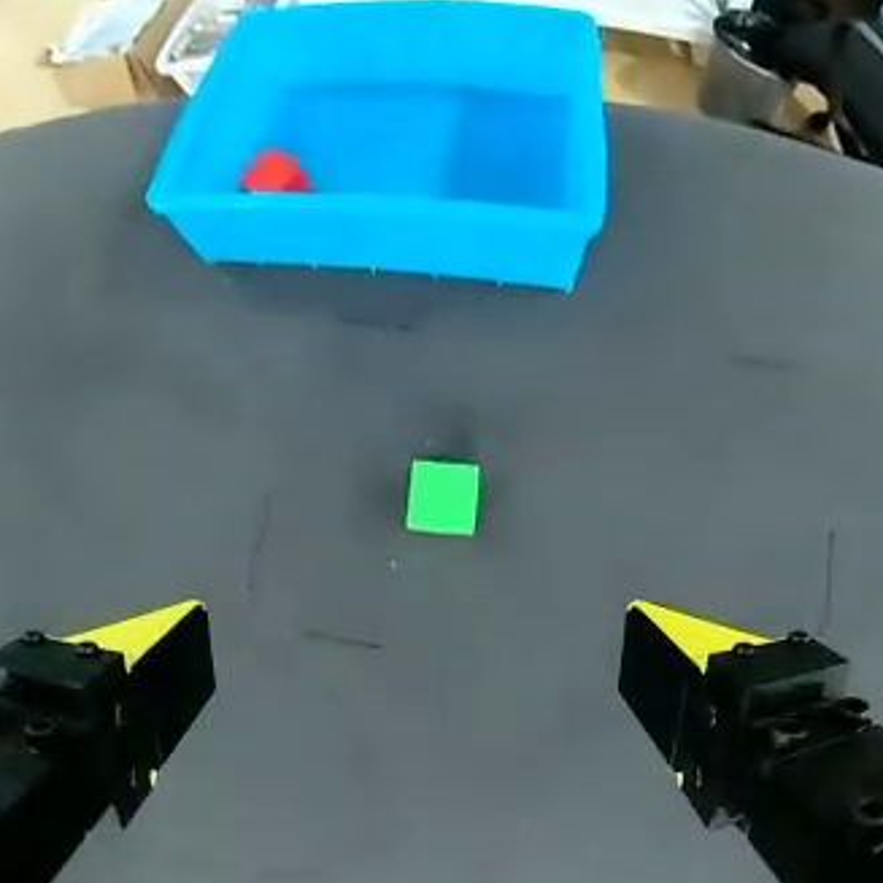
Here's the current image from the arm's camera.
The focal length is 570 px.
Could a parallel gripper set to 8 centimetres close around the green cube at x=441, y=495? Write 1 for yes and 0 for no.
1
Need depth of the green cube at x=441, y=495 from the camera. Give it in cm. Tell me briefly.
Looking through the camera, the green cube at x=441, y=495 is about 24 centimetres away.
